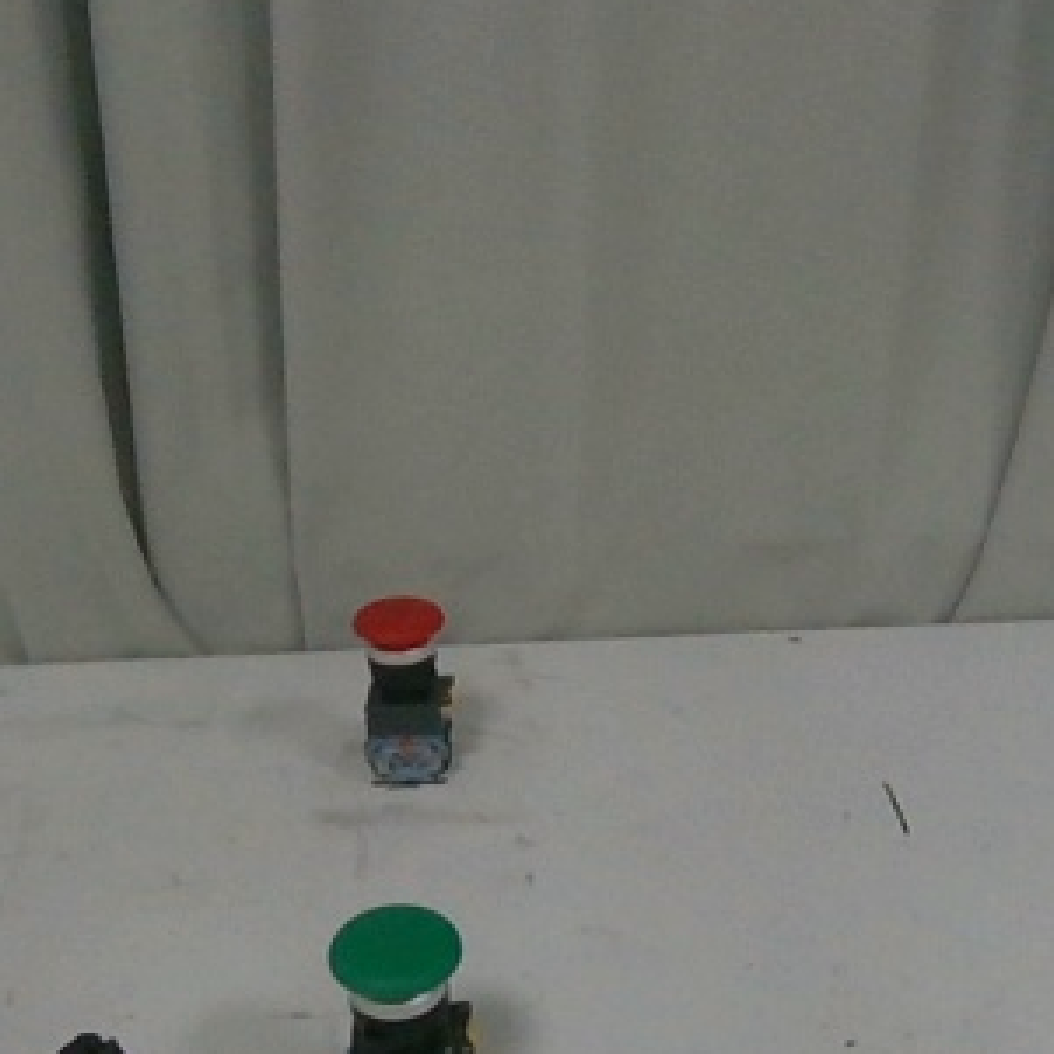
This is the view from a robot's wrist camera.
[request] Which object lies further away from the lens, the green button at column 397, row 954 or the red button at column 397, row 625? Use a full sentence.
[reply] Between the red button at column 397, row 625 and the green button at column 397, row 954, the one that lies farther from the camera is the red button.
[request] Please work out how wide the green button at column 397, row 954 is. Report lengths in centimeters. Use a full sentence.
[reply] A grasp on the green button at column 397, row 954 requires a jaw opening of about 4 centimeters.
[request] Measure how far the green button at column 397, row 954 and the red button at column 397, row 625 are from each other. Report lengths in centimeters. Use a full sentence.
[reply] Taking depth into account, the green button at column 397, row 954 and the red button at column 397, row 625 are 21 centimeters apart.
